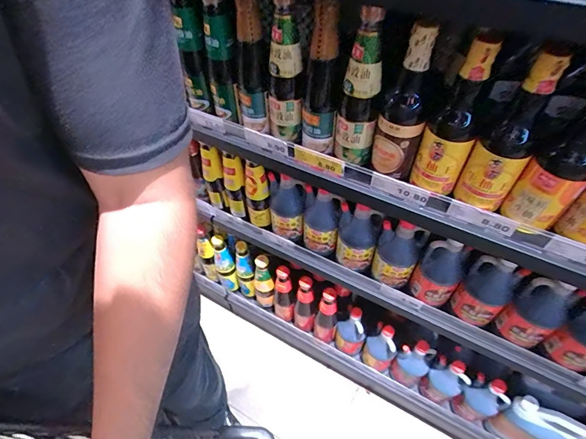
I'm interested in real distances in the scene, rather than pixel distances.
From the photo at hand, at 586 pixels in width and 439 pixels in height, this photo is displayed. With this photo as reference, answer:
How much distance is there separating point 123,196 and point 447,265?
1.925 feet

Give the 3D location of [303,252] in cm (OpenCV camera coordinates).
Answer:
(2.6, 7.9, 83.1)

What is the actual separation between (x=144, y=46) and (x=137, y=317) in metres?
0.18

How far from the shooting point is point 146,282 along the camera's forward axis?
0.26 metres

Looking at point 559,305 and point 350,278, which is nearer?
point 559,305

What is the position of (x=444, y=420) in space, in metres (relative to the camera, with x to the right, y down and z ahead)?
(0.423, 0.562, 0.960)

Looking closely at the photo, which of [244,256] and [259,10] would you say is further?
[244,256]

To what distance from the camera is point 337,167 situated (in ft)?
1.89

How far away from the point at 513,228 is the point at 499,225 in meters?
0.02

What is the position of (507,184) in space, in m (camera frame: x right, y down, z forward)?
(0.282, -0.046, 0.452)

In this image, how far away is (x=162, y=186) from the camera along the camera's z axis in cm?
24.5

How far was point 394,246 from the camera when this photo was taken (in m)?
0.69

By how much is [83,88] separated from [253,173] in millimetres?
555

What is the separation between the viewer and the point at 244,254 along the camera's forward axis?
102.0cm

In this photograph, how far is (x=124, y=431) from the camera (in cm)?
27.3

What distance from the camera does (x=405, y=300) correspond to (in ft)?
2.45

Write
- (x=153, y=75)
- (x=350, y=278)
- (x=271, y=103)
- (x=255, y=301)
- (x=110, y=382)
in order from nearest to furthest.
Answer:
(x=153, y=75) → (x=110, y=382) → (x=271, y=103) → (x=350, y=278) → (x=255, y=301)

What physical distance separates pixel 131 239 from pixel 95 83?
0.11 meters

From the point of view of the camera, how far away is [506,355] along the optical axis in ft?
2.25

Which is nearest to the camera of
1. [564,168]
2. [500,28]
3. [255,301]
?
[500,28]

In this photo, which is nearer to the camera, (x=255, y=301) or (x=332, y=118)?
(x=332, y=118)

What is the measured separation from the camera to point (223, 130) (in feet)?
2.15

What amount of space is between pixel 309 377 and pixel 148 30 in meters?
1.18
